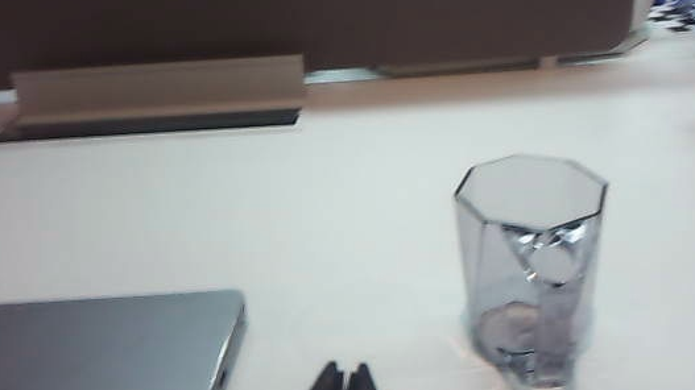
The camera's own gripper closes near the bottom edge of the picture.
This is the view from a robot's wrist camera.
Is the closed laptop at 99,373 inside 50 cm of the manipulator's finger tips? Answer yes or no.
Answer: Yes.
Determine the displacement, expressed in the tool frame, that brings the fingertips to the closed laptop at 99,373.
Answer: Left by 16.4 cm, down by 19.8 cm and forward by 15.7 cm.
